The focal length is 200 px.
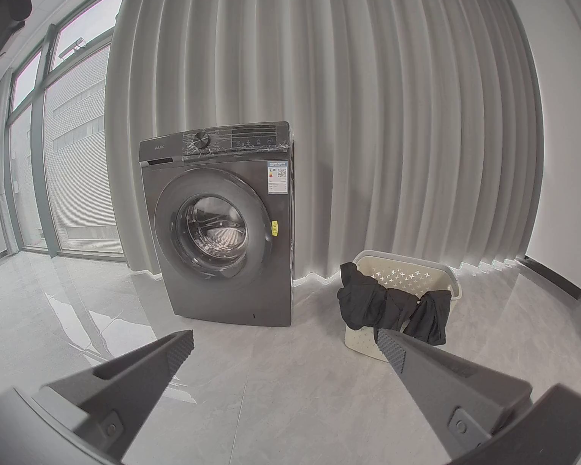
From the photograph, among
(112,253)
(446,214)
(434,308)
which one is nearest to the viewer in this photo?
(434,308)

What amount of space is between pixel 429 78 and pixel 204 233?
149.9 cm

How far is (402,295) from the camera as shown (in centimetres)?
53.3

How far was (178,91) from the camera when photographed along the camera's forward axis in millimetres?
899

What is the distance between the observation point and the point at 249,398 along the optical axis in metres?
0.527

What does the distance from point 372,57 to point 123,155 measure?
5.343 feet

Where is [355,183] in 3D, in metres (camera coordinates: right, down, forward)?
(0.378, -0.281, 1.096)

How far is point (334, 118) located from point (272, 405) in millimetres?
1246

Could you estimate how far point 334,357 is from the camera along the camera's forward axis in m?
0.690

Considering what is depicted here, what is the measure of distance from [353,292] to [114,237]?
2120 mm

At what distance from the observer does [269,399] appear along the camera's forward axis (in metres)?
0.526

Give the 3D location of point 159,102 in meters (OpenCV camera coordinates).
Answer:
(-0.762, -0.758, 0.886)

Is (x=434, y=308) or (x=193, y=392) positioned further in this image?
(x=193, y=392)

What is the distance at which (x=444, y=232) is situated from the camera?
1124 millimetres

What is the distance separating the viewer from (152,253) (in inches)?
46.50

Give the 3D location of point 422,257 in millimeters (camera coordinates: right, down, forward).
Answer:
(924, 176, 1232)

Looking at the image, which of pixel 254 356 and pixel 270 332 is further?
pixel 270 332

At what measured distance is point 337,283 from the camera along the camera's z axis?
1206 millimetres

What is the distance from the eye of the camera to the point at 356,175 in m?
1.085

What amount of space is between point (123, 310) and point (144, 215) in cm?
60.1

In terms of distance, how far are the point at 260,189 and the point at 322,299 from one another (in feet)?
2.339

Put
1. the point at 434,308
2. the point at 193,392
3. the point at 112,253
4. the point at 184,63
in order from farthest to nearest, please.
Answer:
the point at 112,253
the point at 184,63
the point at 193,392
the point at 434,308
